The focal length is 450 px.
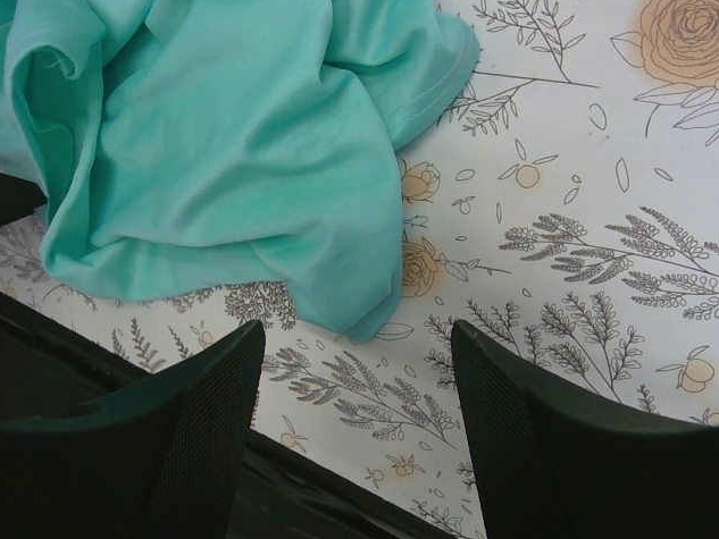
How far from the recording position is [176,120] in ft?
0.697

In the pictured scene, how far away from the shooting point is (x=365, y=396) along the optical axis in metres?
0.219

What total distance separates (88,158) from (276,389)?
6.40 inches

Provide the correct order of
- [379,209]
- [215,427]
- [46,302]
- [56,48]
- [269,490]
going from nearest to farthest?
[215,427]
[379,209]
[56,48]
[269,490]
[46,302]

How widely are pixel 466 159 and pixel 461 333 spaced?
0.288 feet

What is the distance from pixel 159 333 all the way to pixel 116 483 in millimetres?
221

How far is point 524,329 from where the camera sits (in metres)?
0.189

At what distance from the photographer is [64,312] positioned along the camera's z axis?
295 mm

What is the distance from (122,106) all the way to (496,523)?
25.4cm

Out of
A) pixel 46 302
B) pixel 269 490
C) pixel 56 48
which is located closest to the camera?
pixel 56 48

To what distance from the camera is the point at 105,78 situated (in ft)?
0.797

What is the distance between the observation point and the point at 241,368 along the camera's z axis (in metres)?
0.122

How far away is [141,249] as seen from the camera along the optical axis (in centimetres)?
24.6

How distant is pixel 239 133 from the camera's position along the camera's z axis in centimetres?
17.5

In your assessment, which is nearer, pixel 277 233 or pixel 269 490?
pixel 277 233

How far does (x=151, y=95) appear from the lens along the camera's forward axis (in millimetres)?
224

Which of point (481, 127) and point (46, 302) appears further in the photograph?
point (46, 302)

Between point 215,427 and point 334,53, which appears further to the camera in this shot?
point 334,53

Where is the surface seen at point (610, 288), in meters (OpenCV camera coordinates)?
(0.100, 0.008, 0.176)

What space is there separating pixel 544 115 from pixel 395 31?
0.224 ft

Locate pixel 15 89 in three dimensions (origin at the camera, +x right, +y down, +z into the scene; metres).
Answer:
(-0.155, -0.082, 0.201)

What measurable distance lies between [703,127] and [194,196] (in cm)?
19.7

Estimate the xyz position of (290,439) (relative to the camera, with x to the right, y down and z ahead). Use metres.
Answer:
(-0.037, 0.091, 0.237)
